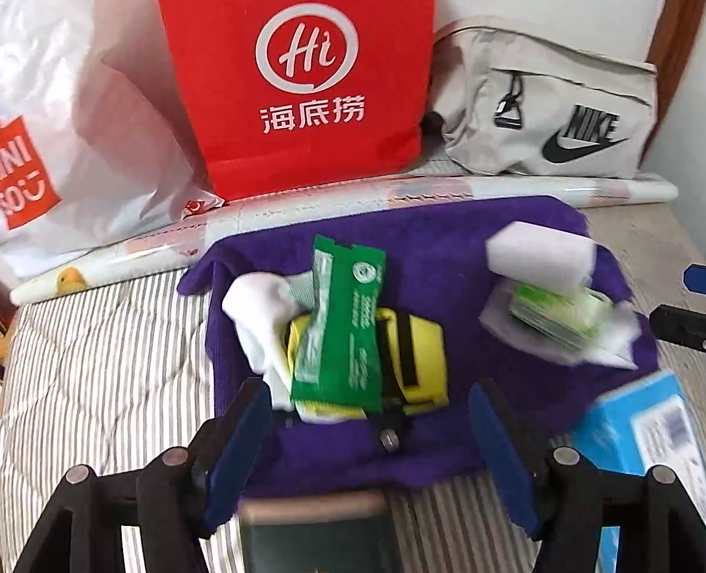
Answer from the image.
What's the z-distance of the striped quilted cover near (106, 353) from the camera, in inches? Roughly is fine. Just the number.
11
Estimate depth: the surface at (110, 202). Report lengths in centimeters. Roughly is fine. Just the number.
26
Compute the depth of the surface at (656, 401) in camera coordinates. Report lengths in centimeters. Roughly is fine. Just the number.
18
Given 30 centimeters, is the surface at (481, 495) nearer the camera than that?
Yes
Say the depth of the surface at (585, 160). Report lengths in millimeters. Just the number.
343
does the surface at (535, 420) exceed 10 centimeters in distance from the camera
Yes
